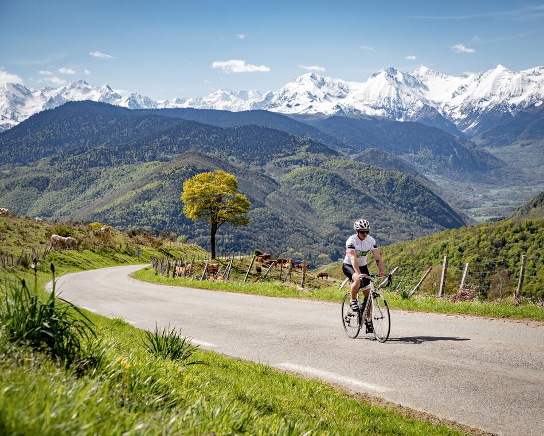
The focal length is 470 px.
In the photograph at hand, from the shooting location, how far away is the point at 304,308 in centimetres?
1404

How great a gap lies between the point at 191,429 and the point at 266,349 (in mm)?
6081

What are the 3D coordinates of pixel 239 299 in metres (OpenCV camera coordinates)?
(-1.19, 2.98, 17.23)

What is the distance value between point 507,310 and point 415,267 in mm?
59766

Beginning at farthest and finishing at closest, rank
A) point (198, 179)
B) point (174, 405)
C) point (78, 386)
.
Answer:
point (198, 179) → point (174, 405) → point (78, 386)

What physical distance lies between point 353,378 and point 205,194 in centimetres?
5428

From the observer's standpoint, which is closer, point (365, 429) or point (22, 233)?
point (365, 429)

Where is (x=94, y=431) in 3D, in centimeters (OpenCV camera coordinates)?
(-103, 124, 275)

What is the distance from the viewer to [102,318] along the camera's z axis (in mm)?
13148

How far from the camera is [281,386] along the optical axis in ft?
20.8

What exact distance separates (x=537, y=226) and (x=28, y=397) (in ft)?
232

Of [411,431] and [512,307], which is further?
[512,307]

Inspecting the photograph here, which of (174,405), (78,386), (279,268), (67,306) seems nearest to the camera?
(78,386)

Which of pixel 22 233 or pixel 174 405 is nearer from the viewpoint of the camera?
pixel 174 405

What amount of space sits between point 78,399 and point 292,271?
155 feet

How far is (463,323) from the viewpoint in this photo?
10.7m

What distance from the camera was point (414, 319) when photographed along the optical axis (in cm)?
1152

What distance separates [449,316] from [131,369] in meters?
9.39

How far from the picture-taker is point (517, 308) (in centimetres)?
1187

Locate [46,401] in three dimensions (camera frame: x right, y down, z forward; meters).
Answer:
(-1.36, 1.11, 2.85)

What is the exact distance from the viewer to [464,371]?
711 cm

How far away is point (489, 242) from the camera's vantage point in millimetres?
62438

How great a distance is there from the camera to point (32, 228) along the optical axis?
62312 millimetres
